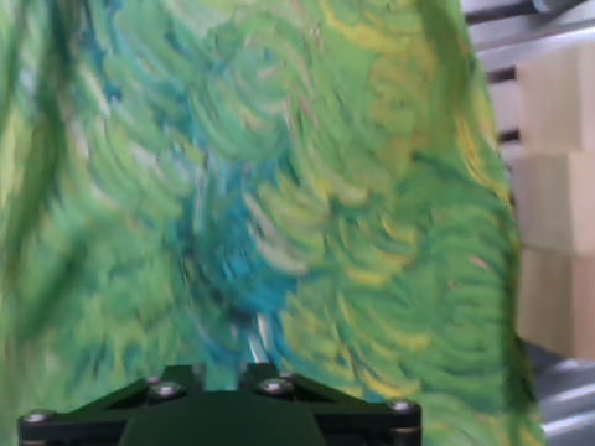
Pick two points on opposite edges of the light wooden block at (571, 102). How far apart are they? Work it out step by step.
True span ~ 5.9 cm
Opposite edges: (569, 48), (574, 151)
Apparent span = sqrt((574 - 569)**2 + (151 - 48)**2) = 103 px
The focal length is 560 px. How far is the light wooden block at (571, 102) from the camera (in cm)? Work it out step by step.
Distance = focal length * true span / apparent span = 560 * 5.9 / 103 = 32.1 cm
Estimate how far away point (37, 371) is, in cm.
35.3
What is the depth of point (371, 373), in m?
0.376
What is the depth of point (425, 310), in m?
0.376
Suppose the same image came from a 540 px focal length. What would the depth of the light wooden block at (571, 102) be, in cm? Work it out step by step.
Distance = focal length * true span / apparent span = 540 * 5.9 / 103 = 30.9 cm
